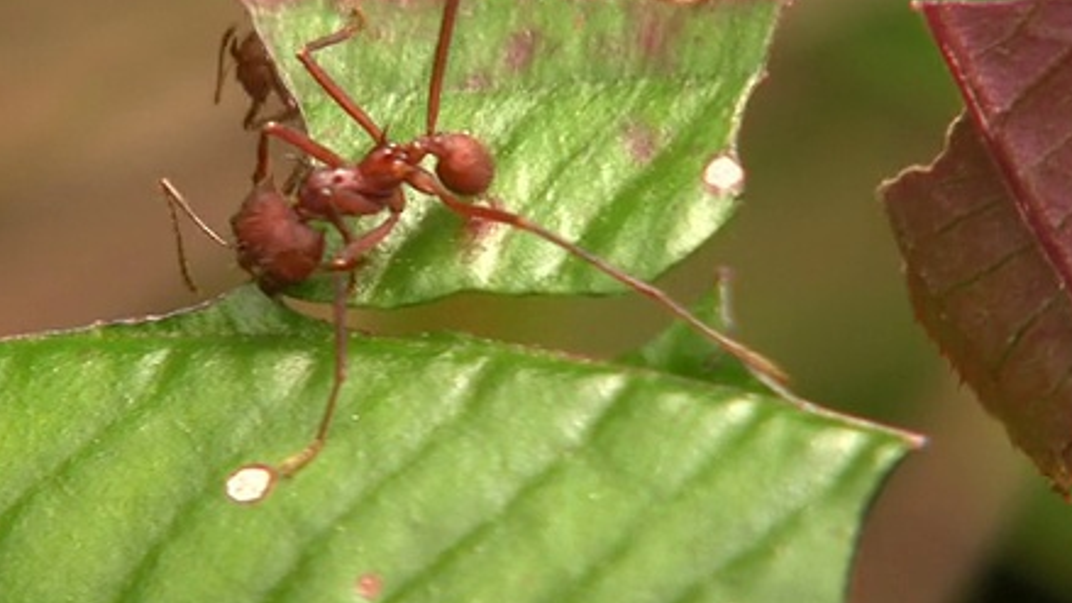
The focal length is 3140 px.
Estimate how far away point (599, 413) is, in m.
0.078
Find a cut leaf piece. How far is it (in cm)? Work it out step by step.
Pixel: (545, 118)
Endpoints: (306, 113), (741, 118)
Span in pixels = √((741 - 306)² + (118 - 113)²) = 435 px
Real span ≈ 1.2 cm
Depth = focal length × real span / span in pixels = 3140 × 1.2 / 435 = 8.7 cm
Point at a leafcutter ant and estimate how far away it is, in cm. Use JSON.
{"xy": [382, 191], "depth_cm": 8.9}
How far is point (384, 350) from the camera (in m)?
0.081
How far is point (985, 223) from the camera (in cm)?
8.6
